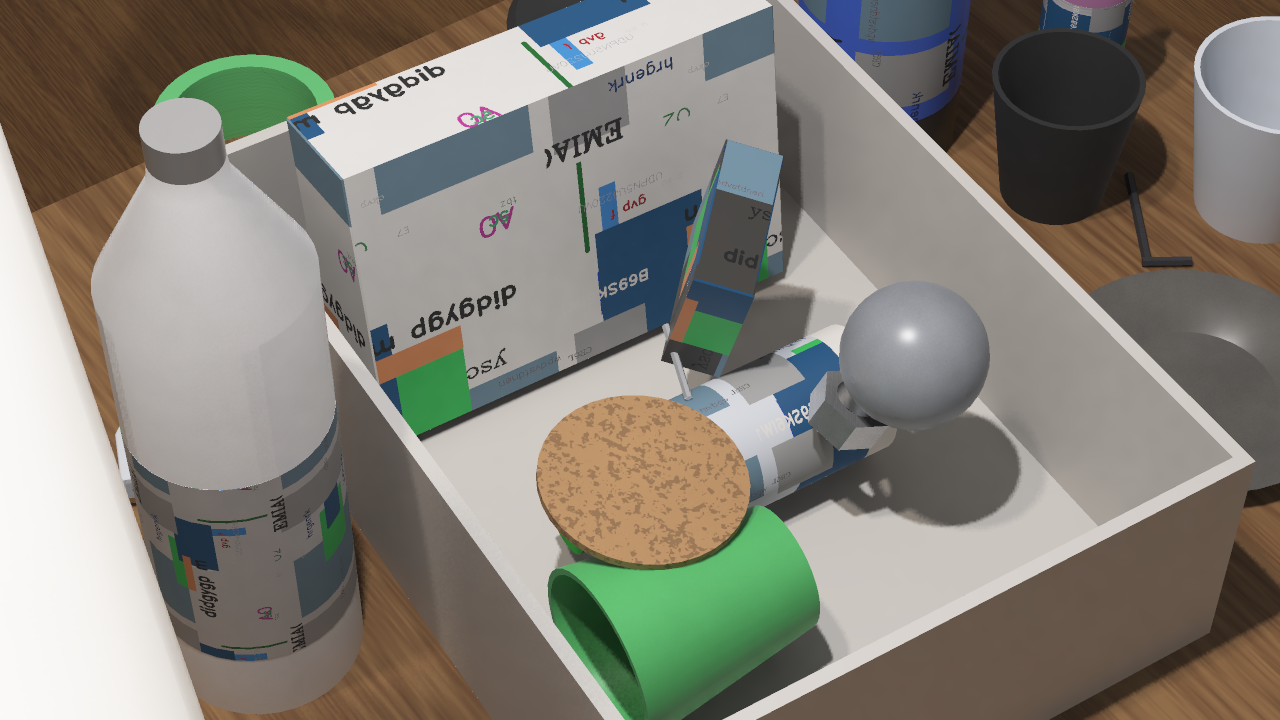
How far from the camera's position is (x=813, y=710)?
1.053 metres

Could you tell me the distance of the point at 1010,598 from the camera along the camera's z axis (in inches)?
42.58

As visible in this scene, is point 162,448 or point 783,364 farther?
point 783,364

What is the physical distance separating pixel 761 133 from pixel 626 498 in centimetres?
22.8

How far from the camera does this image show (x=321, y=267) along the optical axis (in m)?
1.247

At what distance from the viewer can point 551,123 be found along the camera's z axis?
1210mm

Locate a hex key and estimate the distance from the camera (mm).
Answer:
[1143,234], 1374 mm

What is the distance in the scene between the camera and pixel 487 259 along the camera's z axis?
1235 mm

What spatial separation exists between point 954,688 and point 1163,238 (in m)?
0.364

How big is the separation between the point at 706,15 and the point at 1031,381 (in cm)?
22.8

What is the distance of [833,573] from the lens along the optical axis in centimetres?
122.8

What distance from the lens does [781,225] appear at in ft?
4.359

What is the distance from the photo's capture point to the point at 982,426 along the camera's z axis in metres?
1.288

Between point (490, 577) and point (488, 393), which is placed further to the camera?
point (488, 393)

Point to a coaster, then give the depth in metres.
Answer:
(643, 482), 1.153 metres

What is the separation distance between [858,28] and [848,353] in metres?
0.230

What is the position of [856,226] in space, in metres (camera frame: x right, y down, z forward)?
(0.109, -0.067, 1.342)

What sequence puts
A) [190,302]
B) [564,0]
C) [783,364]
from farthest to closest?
[564,0] > [783,364] > [190,302]

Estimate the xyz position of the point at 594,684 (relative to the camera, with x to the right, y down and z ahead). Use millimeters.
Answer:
(-18, 127, 1043)
